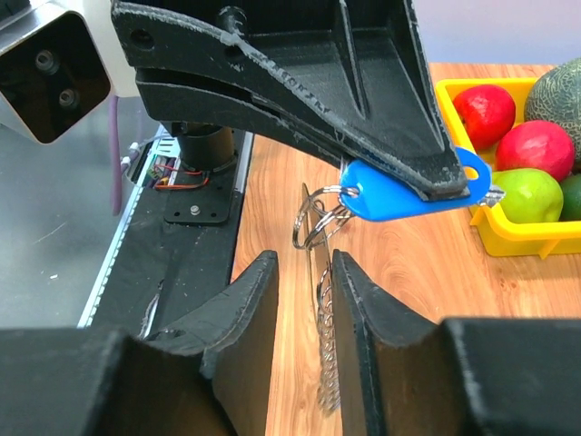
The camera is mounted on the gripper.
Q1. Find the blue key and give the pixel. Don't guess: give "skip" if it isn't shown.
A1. (397, 195)

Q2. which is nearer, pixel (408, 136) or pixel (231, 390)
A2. Pixel (231, 390)

